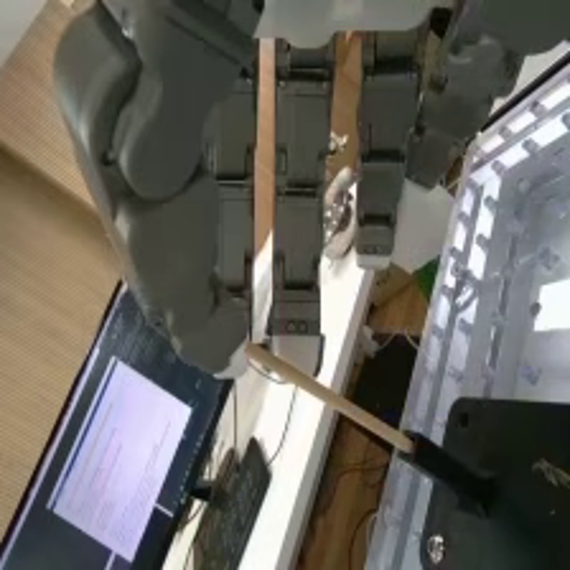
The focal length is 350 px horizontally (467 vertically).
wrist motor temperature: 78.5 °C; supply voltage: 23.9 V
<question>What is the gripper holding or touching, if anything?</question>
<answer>The end of a thin tan stick</answer>
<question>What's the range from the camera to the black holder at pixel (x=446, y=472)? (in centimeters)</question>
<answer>15.4 centimeters.</answer>
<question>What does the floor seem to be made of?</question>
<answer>The floor seems to be made of wood.</answer>
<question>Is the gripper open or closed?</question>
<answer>Mostly closed, fingertips together</answer>
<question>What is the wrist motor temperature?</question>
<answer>78.5 °C</answer>
